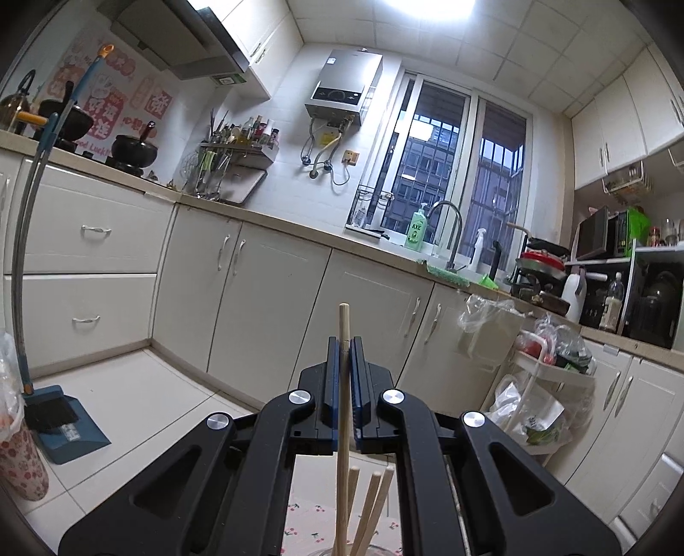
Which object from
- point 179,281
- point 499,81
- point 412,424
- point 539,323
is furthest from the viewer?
point 499,81

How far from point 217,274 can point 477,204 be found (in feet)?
5.123

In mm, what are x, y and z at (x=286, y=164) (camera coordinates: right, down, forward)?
(-337, -714, 1525)

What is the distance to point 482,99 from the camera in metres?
1.472

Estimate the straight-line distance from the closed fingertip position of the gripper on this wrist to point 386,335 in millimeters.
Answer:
804

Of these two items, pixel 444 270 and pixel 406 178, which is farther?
pixel 406 178

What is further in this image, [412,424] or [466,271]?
[466,271]

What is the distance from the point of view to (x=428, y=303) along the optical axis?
0.876 m

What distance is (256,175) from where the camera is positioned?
1.513 meters

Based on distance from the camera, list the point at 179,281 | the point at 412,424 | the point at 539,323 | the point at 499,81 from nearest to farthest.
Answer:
the point at 412,424
the point at 539,323
the point at 179,281
the point at 499,81

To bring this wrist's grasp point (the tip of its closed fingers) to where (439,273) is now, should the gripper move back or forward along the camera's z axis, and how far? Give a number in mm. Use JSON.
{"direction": "forward", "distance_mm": 732}

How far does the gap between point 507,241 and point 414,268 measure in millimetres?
1068

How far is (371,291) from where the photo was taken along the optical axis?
0.905 m

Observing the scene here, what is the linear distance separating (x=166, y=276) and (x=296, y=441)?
124.9 centimetres

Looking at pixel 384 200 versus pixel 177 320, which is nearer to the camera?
pixel 177 320

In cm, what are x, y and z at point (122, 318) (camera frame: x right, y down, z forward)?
(-95.4, 17.8, 85.1)

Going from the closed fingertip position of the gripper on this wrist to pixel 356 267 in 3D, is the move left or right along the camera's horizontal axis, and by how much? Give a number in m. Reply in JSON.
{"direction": "right", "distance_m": 0.055}

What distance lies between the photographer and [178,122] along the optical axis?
1.286 m

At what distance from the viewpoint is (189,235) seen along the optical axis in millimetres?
1001

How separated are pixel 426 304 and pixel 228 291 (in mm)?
749

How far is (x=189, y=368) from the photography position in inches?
40.82

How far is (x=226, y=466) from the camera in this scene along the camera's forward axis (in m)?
0.051

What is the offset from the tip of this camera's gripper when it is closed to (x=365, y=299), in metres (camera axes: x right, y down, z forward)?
(0.088, 0.039, 0.778)

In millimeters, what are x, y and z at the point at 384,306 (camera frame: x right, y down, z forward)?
(154, 97, 898)

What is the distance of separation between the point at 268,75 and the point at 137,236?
1383mm

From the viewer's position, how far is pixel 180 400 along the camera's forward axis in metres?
0.841

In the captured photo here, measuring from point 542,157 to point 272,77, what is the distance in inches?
78.66
